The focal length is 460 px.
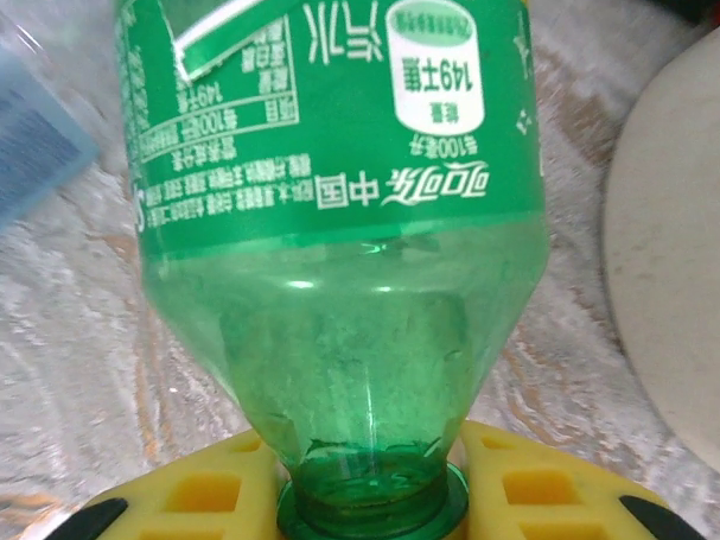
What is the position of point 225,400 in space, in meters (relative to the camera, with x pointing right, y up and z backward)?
(-0.044, -0.042, -0.151)

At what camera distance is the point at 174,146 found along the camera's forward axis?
2.37 inches

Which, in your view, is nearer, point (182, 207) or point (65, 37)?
point (182, 207)

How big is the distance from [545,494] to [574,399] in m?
0.126

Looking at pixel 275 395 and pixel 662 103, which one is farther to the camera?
pixel 662 103

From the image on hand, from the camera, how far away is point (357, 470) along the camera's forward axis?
0.063 metres

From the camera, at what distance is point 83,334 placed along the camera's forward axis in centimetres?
14.3

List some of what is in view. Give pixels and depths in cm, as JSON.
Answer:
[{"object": "green plastic bottle", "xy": [342, 224], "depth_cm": 5.5}]

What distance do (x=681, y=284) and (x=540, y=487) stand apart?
0.125 metres

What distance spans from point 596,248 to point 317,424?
16.6cm

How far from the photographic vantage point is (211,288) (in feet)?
0.200

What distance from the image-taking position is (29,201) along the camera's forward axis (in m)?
0.122

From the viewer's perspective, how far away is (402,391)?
6.3 cm

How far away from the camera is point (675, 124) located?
168 millimetres

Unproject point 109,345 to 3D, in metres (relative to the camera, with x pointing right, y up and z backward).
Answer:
(-0.078, -0.024, -0.144)

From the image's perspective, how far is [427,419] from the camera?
0.213 ft

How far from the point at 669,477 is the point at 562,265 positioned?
0.099 metres

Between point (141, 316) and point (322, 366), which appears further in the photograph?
point (141, 316)
